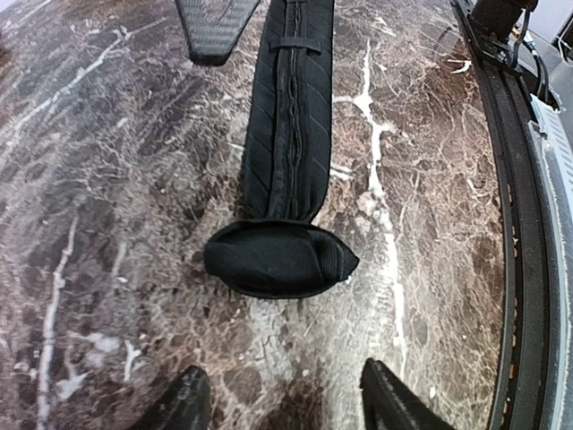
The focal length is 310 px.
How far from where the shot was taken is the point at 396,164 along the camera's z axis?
6.98 inches

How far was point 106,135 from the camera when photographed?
169mm

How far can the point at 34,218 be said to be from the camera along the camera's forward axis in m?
0.138

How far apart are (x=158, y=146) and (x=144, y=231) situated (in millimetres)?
55

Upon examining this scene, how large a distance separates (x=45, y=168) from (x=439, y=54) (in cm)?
35.7

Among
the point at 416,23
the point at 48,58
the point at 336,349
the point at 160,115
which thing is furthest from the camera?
the point at 416,23

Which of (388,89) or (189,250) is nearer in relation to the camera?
(189,250)

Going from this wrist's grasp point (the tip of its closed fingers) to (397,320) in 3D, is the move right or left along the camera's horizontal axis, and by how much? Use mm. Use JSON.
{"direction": "right", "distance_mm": 54}

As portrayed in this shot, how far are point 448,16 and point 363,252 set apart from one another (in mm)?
397

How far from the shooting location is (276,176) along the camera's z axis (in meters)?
0.157

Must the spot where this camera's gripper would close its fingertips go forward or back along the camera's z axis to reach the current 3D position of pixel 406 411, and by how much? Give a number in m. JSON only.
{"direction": "back", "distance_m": 0.033}

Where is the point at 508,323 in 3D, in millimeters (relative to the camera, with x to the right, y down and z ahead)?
(132, 62, 134)

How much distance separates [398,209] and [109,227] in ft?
0.509

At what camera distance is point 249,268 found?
0.344 ft

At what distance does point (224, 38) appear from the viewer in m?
0.109

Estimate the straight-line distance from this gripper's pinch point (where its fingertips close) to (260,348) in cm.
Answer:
3.3

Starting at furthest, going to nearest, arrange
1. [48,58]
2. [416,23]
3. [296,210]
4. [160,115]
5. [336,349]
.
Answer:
[416,23], [48,58], [160,115], [296,210], [336,349]

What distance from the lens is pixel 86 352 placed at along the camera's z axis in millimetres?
112

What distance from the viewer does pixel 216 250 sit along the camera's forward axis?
10.5cm

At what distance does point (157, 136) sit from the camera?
17.1 cm

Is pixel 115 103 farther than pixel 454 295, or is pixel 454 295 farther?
pixel 115 103

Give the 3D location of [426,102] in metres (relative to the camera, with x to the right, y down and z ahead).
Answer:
(0.116, -0.089, 0.212)

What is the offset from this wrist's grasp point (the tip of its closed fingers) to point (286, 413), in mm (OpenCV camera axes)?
(1, 28, 18)

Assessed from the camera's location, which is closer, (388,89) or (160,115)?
(160,115)

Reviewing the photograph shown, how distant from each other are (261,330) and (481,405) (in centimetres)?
12.2

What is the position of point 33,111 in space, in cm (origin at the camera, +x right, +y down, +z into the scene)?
(-19.1, -8.1, 17.6)
